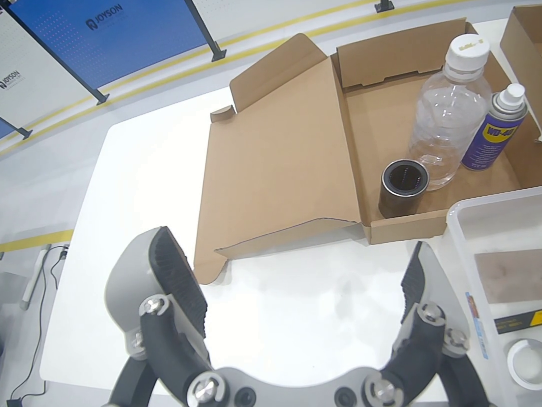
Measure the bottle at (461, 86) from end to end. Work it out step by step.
Actual span: about 12.6 cm
Edges: (421, 163), (486, 41)
Apparent span = sqrt((486 - 421)^2 + (163 - 41)^2) = 138 px
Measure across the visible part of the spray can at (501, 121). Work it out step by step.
Actual span: about 11.1 cm
Edges: (478, 170), (519, 84)
Apparent span = sqrt((519 - 478)^2 + (170 - 84)^2) = 95 px
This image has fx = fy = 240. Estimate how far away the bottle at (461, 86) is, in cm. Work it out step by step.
Distance from the camera = focal length * actual span / apparent span = 240 * 12.6 / 138 = 21.9 cm
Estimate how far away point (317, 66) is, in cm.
39.5
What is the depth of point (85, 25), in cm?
192.2
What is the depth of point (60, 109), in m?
2.78
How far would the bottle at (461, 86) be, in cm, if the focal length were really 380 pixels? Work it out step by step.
Distance from the camera = focal length * actual span / apparent span = 380 * 12.6 / 138 = 34.7 cm
